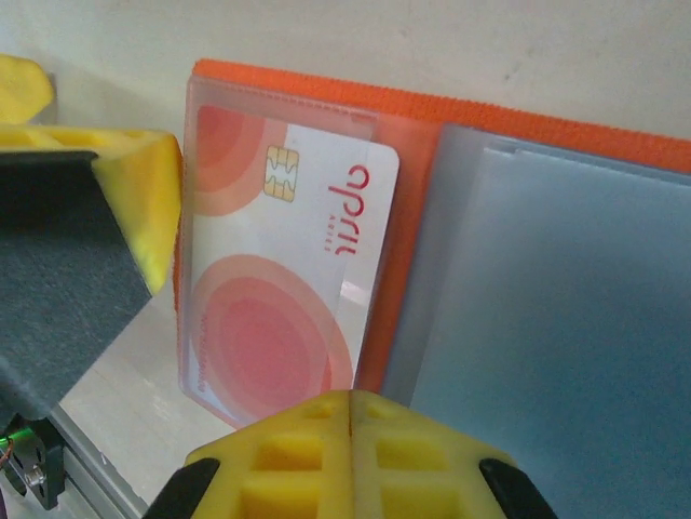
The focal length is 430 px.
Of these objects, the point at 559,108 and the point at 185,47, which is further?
the point at 185,47

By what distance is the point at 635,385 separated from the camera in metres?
0.08

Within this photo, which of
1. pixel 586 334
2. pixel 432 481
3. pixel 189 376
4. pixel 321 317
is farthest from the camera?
pixel 189 376

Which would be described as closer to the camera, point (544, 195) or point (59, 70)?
point (544, 195)

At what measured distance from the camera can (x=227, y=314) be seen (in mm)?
124

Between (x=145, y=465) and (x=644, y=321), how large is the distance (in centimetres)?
21.5

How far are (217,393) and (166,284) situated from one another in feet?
0.15

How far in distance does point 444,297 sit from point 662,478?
0.05 meters

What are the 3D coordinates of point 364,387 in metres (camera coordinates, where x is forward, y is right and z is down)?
(0.109, 0.005, 0.033)

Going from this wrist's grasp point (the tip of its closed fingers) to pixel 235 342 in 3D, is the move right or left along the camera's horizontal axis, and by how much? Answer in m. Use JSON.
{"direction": "left", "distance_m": 0.033}

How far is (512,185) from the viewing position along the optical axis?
0.265ft

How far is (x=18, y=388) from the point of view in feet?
0.28

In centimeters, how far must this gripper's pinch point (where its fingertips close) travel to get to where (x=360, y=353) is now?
1.6

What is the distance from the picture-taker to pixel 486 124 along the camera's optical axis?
0.265 ft

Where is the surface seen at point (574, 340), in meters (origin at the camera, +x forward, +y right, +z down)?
(0.080, 0.044, 0.015)

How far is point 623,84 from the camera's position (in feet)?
0.22

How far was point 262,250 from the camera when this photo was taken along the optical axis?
109 millimetres

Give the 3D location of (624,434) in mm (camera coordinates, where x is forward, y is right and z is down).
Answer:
(79, 53, 33)

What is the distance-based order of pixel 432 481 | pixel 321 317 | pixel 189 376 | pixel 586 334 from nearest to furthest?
pixel 432 481 → pixel 586 334 → pixel 321 317 → pixel 189 376

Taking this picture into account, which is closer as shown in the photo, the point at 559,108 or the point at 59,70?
the point at 559,108

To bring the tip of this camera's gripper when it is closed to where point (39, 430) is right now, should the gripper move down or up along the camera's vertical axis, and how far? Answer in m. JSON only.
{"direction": "down", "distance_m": 0.075}

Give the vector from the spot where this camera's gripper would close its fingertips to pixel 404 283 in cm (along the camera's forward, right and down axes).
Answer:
(0.3, 1.3, -2.8)

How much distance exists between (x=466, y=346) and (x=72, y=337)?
84mm

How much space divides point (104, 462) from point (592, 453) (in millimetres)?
248

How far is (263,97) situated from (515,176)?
61 mm

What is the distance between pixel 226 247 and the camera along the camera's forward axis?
0.380 feet

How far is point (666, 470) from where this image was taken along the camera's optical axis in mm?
77
